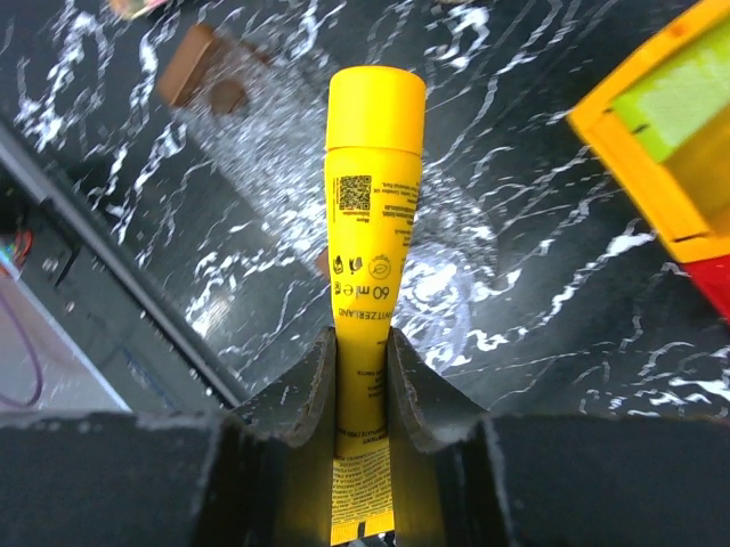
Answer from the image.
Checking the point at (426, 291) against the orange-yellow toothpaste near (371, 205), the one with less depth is the orange-yellow toothpaste near (371, 205).
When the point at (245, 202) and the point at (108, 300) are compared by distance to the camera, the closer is the point at (245, 202).
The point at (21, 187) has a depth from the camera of 50.1 cm.
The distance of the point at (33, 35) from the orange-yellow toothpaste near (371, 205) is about 52.9 cm.
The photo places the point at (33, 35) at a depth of 45.1 cm.
